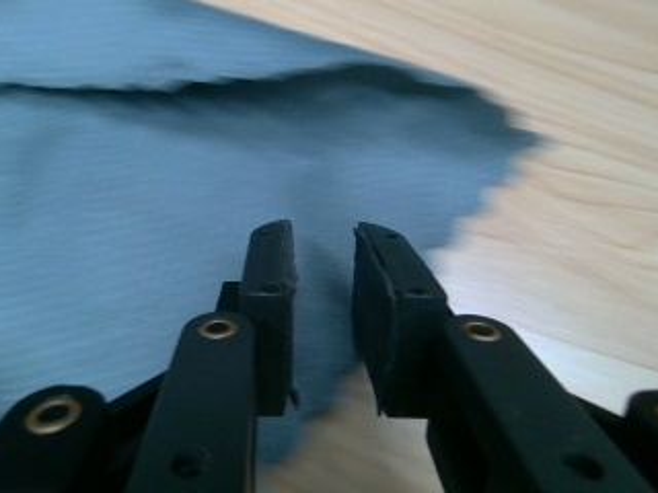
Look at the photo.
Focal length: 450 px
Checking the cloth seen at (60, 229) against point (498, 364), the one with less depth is point (498, 364).
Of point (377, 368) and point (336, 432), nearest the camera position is point (377, 368).
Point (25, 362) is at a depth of 3 in.
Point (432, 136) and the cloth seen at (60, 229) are 4 in apart.
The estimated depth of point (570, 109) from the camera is 6 in.
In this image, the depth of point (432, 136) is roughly 5 in.
